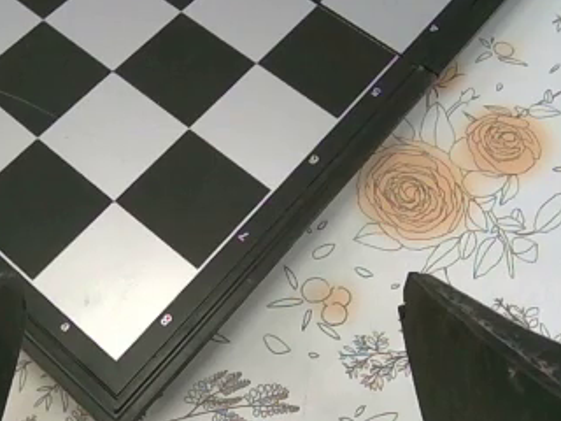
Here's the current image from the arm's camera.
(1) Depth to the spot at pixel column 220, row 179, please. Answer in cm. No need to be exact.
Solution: 22cm
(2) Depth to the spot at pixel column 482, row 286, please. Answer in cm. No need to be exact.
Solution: 23cm
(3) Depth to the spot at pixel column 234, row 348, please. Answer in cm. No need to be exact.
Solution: 22cm
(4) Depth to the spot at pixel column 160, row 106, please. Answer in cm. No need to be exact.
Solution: 23cm
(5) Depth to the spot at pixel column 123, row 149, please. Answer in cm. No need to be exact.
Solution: 22cm
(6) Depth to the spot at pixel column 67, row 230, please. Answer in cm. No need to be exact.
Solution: 21cm
